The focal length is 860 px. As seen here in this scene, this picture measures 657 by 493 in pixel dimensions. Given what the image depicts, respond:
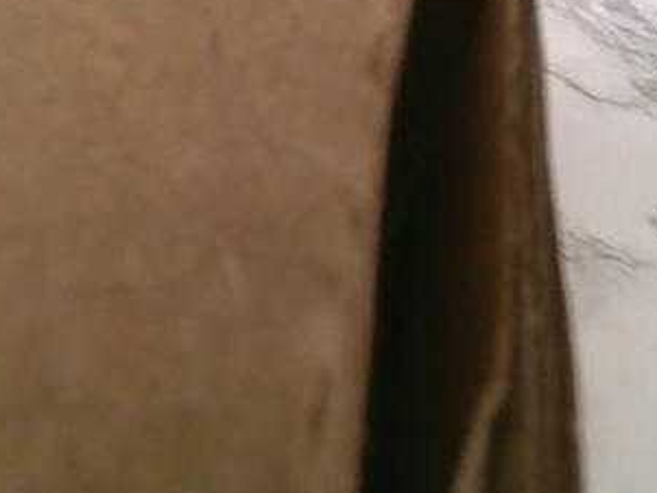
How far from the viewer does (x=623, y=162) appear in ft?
0.741

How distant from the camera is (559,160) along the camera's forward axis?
0.224 meters

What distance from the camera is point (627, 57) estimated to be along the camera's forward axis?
9.50 inches

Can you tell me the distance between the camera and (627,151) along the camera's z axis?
227 millimetres

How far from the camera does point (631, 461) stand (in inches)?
7.63

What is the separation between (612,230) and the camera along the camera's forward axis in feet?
0.712

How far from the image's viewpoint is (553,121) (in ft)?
0.752

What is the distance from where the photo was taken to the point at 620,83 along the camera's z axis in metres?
0.237
